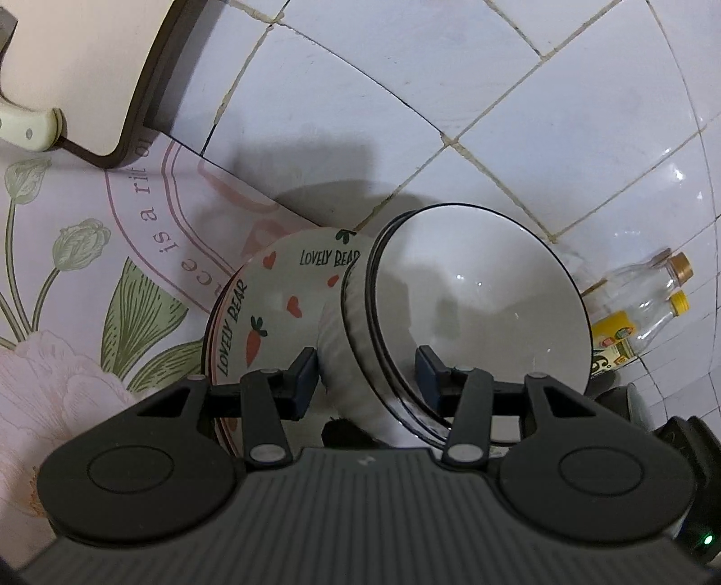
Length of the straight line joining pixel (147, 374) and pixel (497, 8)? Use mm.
294mm

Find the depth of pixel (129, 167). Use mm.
186mm

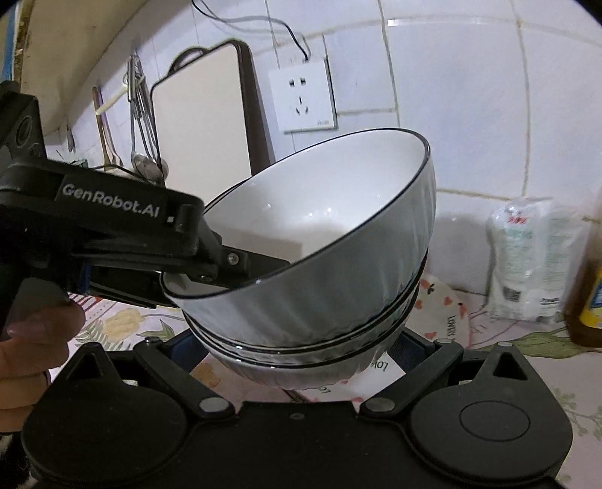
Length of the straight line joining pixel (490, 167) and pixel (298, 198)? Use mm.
236mm

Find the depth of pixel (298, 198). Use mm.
159mm

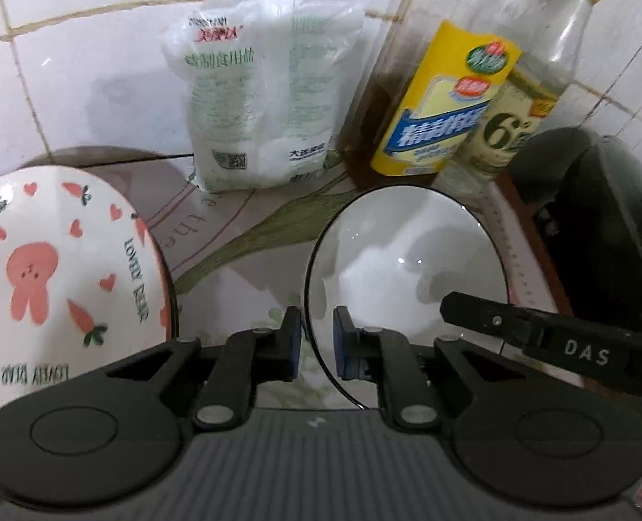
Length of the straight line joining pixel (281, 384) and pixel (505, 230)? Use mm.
256mm

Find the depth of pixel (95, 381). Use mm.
64mm

